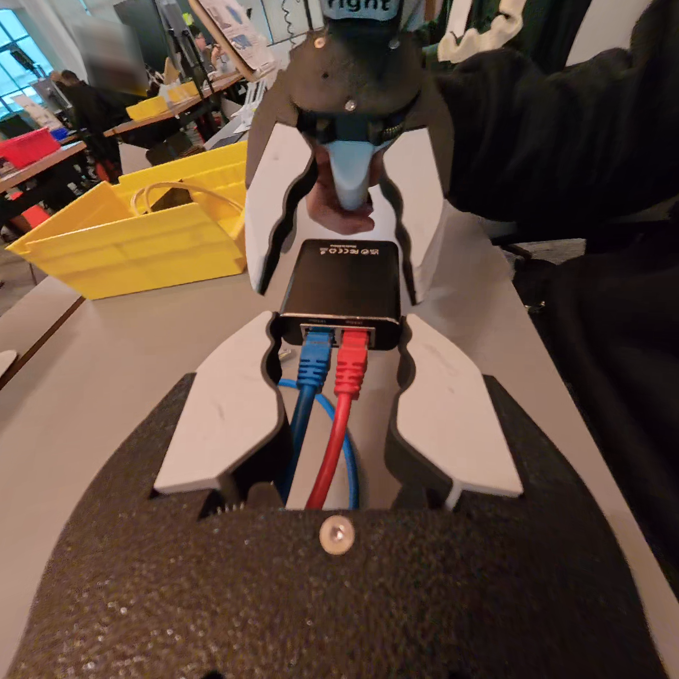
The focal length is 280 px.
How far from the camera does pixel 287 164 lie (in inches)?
6.07

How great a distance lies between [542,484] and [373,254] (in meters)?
0.11

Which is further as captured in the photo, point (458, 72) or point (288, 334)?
point (458, 72)

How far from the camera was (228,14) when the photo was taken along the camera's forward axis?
0.90 metres

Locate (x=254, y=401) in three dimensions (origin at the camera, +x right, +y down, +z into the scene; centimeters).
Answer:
(-2.4, 1.7, 8.0)

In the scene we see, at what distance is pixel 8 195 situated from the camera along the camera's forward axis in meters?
1.54

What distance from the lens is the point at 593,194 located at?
0.860 feet

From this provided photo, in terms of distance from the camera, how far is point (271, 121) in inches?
6.19

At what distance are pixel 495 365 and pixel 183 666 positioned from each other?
0.736 ft

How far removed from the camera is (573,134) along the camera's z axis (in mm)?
231

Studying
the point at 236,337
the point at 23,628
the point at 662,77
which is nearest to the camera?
the point at 236,337

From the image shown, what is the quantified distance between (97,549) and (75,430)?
30.8 centimetres

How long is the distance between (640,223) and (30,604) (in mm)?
599

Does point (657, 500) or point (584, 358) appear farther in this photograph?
point (584, 358)

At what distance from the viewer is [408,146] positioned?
0.495 feet

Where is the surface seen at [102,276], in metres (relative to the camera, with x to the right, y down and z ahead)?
(-0.328, -0.087, 0.395)

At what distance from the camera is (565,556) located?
0.05 metres
